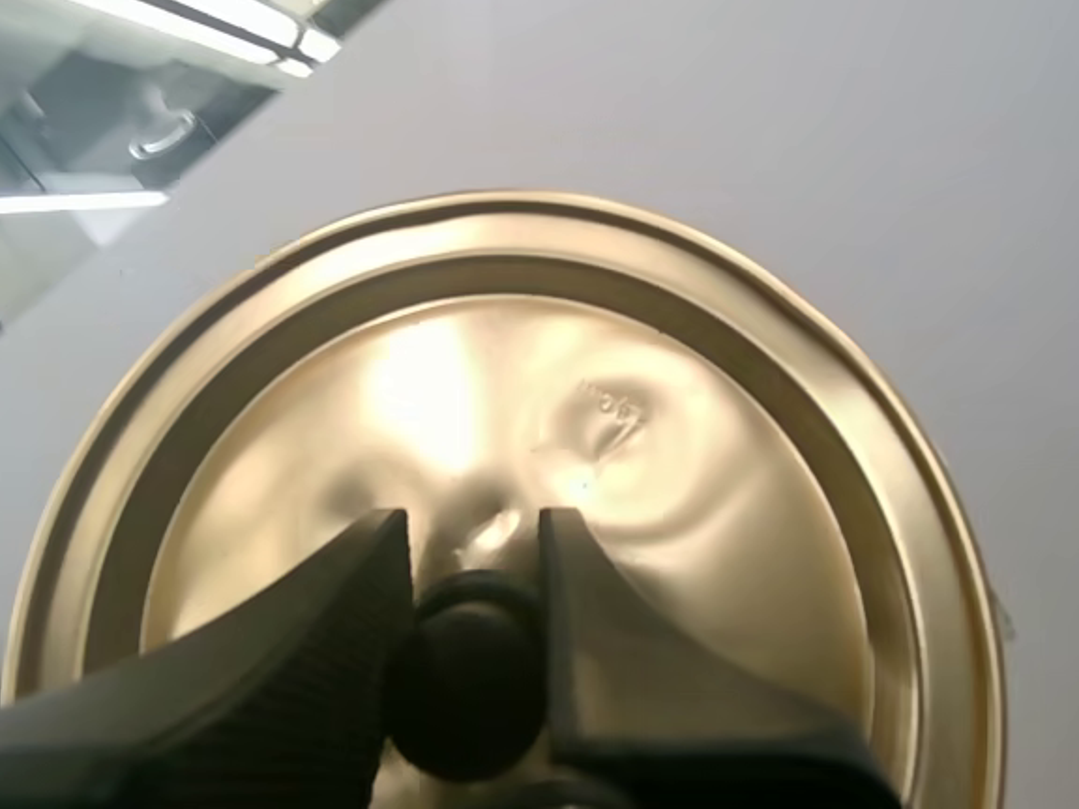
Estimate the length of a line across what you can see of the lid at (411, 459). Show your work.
Physical span ≈ 15.5 cm
Endpoints: (98, 421), (968, 529)
Span in the image = √((968 − 98)² + (529 − 421)²) = 877 px
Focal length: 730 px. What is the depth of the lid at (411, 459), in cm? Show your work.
Depth = focal length × physical span ÷ span in the image = 730 × 15.5 ÷ 877 = 12.9 cm
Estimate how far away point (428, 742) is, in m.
0.11
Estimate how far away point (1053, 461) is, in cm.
24.8
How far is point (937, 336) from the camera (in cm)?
25.6
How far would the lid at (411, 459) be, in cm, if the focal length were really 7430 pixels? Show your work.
Depth = focal length × physical span ÷ span in the image = 7430 × 15.5 ÷ 877 = 131.3 cm
